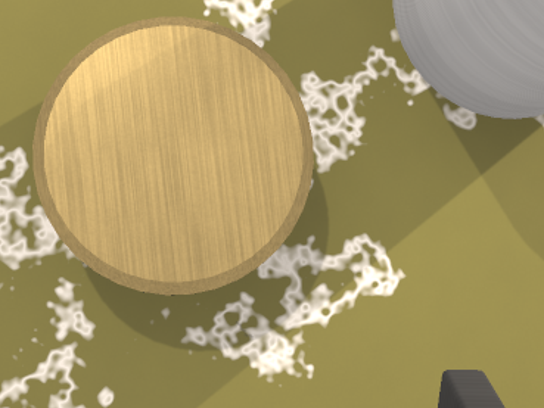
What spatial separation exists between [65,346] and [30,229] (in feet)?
0.136

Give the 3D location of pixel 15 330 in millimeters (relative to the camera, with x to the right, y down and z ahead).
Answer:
(-86, 42, 241)

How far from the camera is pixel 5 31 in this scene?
0.810 feet

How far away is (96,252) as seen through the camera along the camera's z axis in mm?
212

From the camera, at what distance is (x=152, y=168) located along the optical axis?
216 mm

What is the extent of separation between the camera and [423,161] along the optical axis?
0.264 metres

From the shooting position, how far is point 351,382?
256 mm

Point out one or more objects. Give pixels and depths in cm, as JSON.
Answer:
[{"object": "mug", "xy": [513, 2], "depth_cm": 19.3}, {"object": "can", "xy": [173, 155], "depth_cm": 21.7}]

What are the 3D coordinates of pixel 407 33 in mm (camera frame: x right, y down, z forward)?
(47, -59, 258)

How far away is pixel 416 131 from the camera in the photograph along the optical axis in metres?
0.264

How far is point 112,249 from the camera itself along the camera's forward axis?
21.3 cm

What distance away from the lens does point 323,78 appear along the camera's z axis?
0.856 feet
